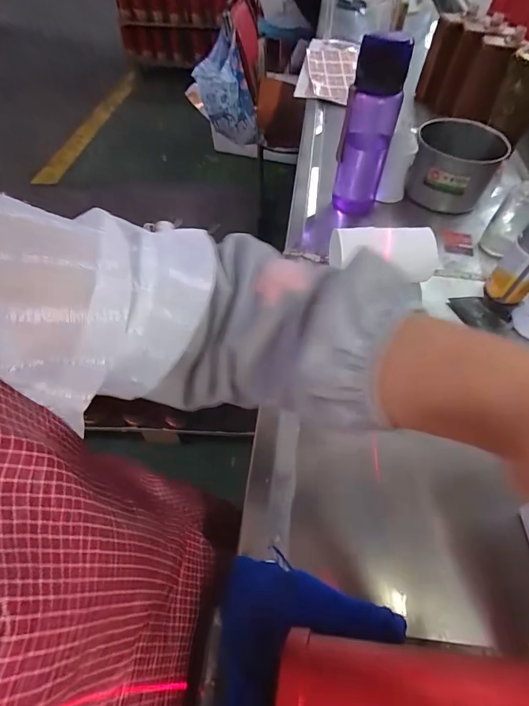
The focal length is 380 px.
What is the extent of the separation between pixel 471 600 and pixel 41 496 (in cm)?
37.9

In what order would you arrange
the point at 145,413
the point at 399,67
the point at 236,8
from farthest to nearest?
the point at 236,8 > the point at 145,413 > the point at 399,67

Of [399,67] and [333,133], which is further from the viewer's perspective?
[333,133]

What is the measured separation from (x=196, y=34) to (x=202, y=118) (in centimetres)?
54.7

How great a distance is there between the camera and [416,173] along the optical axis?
2.007ft

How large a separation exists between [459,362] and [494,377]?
1.6cm

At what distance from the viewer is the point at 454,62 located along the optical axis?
2.670ft

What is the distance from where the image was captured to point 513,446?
0.533 feet

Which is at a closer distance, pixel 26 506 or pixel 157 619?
pixel 26 506

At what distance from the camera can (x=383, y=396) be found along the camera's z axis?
0.643 ft

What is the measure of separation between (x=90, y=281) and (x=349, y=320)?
0.441ft

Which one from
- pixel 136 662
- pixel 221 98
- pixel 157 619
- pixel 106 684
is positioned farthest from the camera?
pixel 221 98

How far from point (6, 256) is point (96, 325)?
0.165ft

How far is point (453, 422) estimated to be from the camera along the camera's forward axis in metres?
0.18

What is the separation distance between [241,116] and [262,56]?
0.50 m

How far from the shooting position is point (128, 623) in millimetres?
235

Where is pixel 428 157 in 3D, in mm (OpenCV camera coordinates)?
(262, -311, 606)

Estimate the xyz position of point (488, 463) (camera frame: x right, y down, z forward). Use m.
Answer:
(0.215, 0.106, 0.364)

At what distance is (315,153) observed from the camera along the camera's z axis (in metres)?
1.09

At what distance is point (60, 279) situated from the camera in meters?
0.19

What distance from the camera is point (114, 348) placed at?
0.21 meters

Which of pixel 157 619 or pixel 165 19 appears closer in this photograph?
pixel 157 619

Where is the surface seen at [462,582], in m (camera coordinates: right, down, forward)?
(0.187, 0.217, 0.358)
